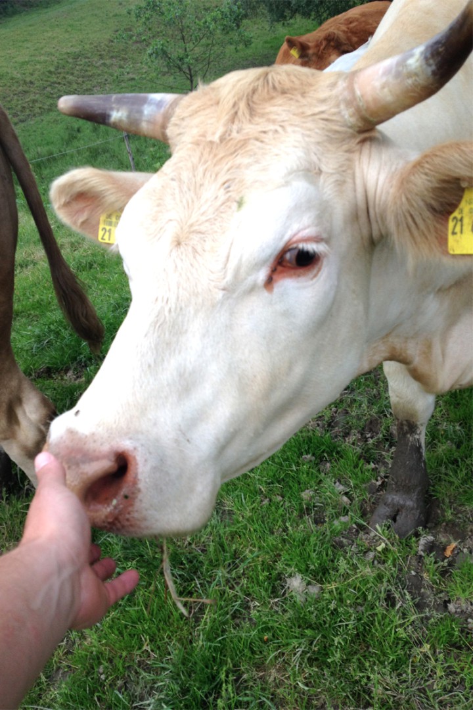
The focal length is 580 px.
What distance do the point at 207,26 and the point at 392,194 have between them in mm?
15398

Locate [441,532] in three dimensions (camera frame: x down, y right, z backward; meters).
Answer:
(0.91, 1.05, -2.97)

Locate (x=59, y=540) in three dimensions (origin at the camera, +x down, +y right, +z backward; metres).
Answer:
(0.44, -0.42, -1.38)

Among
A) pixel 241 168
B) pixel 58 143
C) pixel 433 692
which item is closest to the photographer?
pixel 241 168

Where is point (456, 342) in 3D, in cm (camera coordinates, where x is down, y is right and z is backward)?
(-6, 102, -269)

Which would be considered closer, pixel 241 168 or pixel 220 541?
pixel 241 168

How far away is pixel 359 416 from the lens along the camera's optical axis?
3789 millimetres

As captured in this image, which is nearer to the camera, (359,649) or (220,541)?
(359,649)

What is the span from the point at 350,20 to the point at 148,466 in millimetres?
8110

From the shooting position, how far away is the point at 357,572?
2.81 meters

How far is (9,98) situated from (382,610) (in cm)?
2464

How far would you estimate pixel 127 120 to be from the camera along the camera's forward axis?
92.7 inches

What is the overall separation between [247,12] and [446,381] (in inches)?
817

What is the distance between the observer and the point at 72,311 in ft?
13.2

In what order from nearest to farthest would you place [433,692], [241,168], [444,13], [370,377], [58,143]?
[241,168]
[433,692]
[444,13]
[370,377]
[58,143]

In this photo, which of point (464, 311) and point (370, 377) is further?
point (370, 377)

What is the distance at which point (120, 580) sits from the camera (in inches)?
69.1

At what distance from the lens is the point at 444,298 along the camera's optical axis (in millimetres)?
2523

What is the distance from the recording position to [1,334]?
10.4 feet

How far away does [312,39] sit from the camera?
7820 millimetres

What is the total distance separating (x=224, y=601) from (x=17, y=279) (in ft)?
18.5

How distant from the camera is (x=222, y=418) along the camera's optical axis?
1681 millimetres

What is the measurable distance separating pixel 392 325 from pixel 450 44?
1.09 meters
